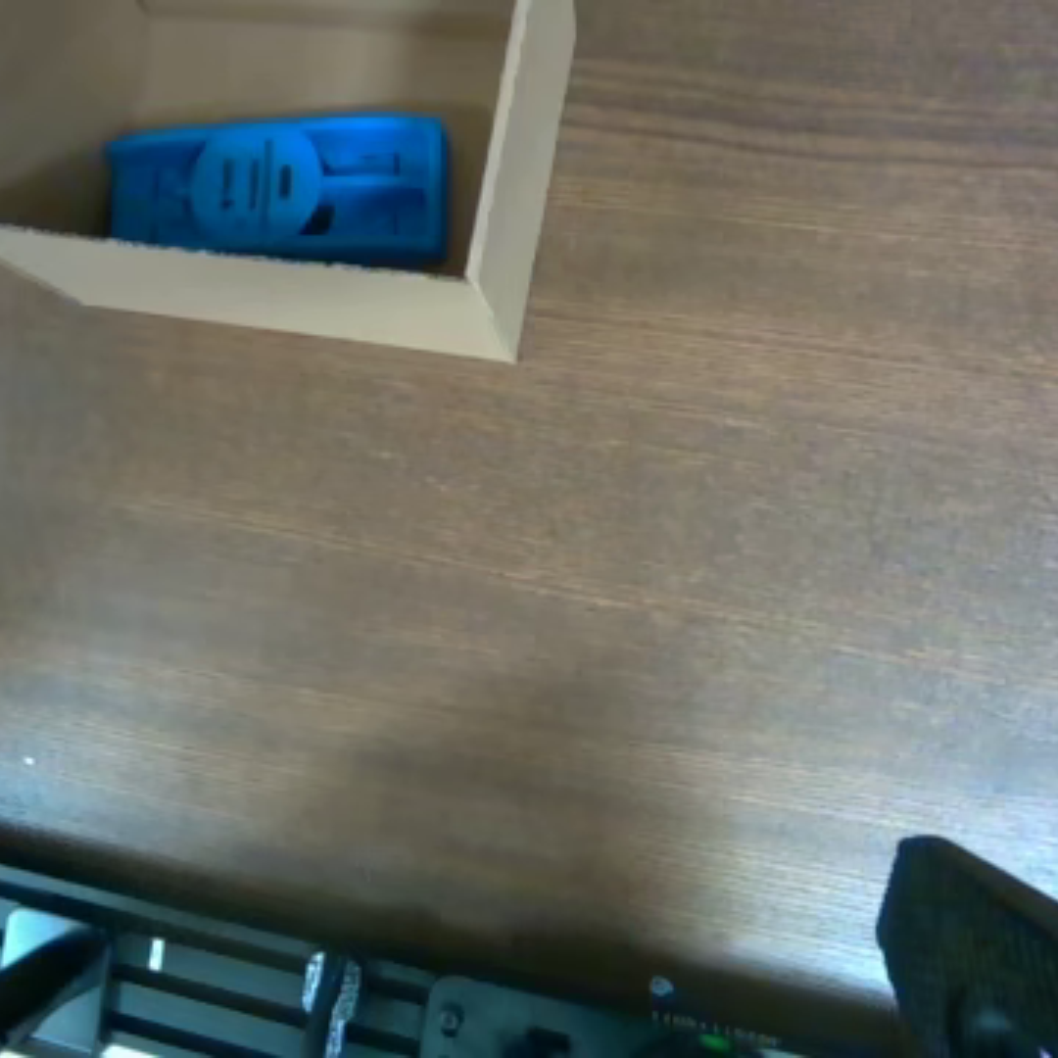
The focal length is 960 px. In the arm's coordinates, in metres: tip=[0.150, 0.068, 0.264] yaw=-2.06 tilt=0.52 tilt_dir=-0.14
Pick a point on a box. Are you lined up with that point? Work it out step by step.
Box: pixel (83, 72)
Where the gripper would land: (574, 656)
Offset right in the picture ≈ -0.192 m
Offset up in the picture ≈ 0.230 m
Picture right, in the arm's axes = (cos(yaw), sin(yaw)) = (cos(-2.06), sin(-2.06)) = (-0.470, -0.883)
Picture up, in the arm's axes = (-sin(yaw), cos(yaw)) = (0.883, -0.470)
Move = offset right * picture right + offset up * picture up = -0.192 * (-0.470, -0.883) + 0.230 * (0.883, -0.470) = (0.293, 0.061) m
Goal = tip + move = (0.150, 0.068) + (0.293, 0.061) = (0.443, 0.129) m
Distance to move = sqrt(0.293^2 + 0.061^2) = 0.299 m
Lined up (within 0.02 m)? 0.299 >= 0.02, so no
